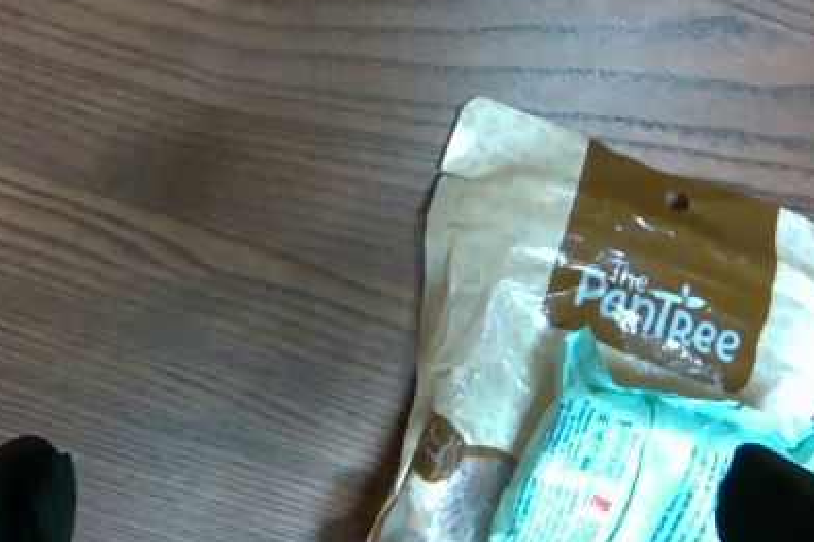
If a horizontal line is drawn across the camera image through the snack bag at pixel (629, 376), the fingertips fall below it.
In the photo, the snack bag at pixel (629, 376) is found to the right of the gripper.
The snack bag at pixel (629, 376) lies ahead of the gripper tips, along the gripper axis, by 4 inches.
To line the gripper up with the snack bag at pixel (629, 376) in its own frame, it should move 3 inches right and 2 inches down.
